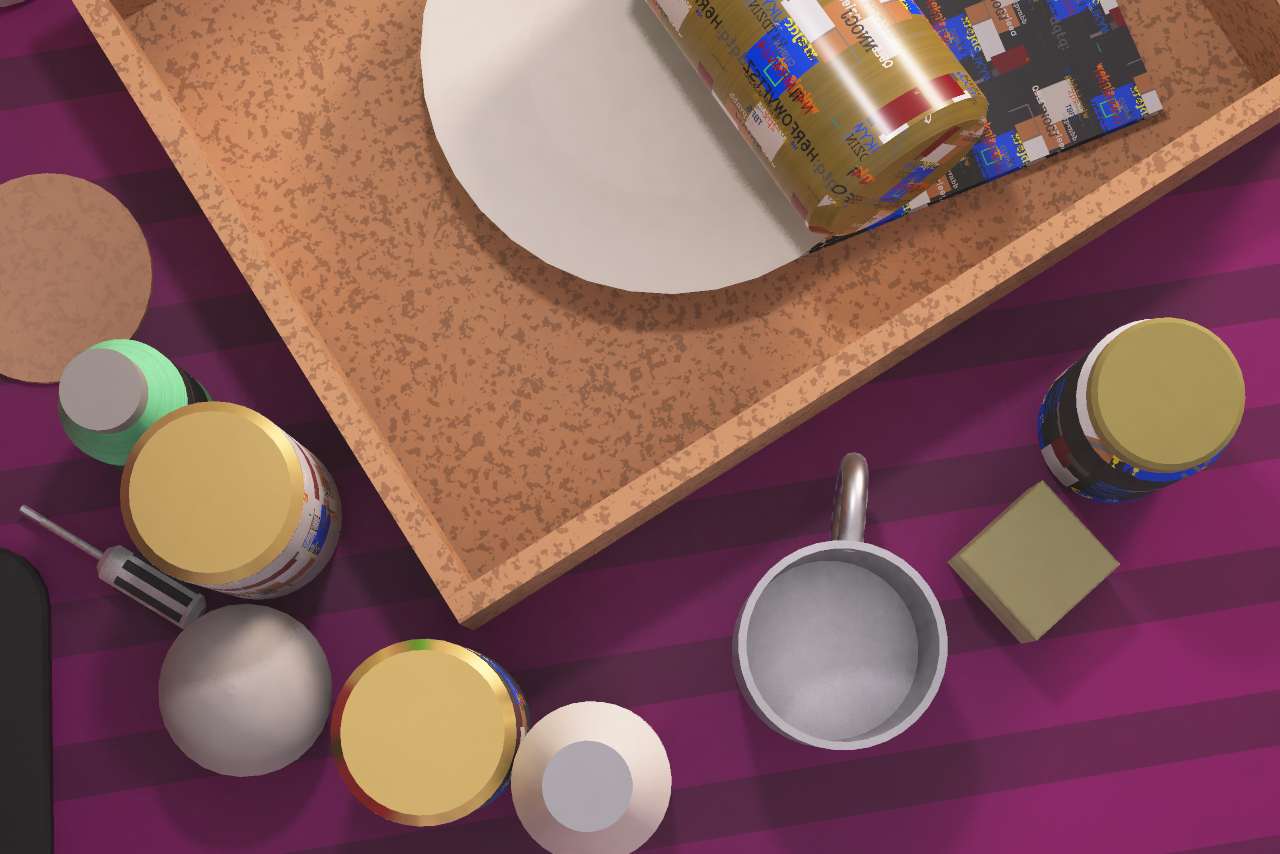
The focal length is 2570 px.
Operator: Camera distance of the screwdriver at 137,578?
(a) 3686 mm
(b) 2402 mm
(c) 1020 mm
(d) 1565 mm
Robot: c
Operator: How far is the ball at 245,690 located from the screwdriver at 137,578?
(a) 85 mm
(b) 125 mm
Robot: a
Operator: What distance separates the can at 428,731 from the camera?
(a) 620 mm
(b) 907 mm
(c) 290 mm
(d) 424 mm
Robot: b
Operator: In this picture, how far from the camera is the bottle at 120,397?
(a) 1903 mm
(b) 931 mm
Robot: b
